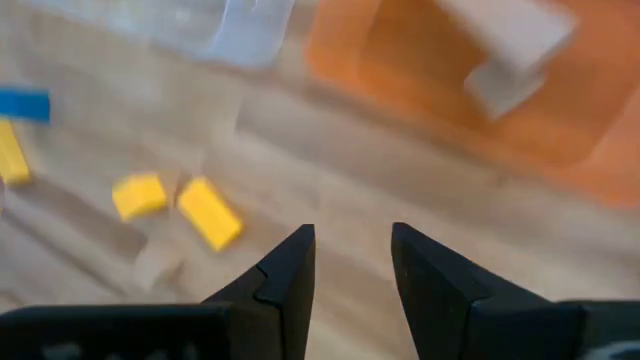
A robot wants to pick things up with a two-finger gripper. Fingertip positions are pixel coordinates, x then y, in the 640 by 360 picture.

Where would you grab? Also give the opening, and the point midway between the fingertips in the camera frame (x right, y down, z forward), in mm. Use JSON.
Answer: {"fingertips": [[191, 230], [241, 194]], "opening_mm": 67, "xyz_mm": [-101, 30, 295]}

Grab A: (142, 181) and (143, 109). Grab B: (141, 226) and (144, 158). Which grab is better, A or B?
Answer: B

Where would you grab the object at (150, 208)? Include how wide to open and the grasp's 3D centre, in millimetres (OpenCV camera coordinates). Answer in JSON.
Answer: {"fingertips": [[138, 161], [158, 229]], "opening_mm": 69, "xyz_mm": [-174, 14, 315]}

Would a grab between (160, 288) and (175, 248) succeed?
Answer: Yes

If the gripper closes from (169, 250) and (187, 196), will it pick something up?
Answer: No

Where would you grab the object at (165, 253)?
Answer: [[151, 236], [173, 290]]

